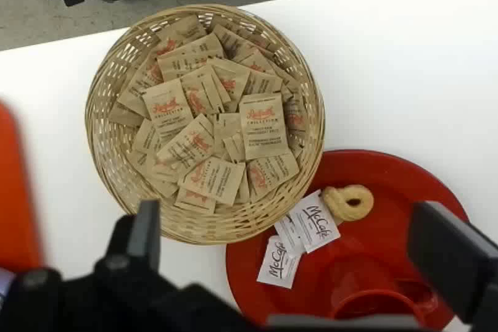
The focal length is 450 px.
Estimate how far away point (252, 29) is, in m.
0.411
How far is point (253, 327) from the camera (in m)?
0.088
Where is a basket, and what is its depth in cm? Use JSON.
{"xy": [238, 221], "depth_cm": 46.1}
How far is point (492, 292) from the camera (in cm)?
9.9
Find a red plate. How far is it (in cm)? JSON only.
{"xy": [400, 182], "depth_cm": 48.5}
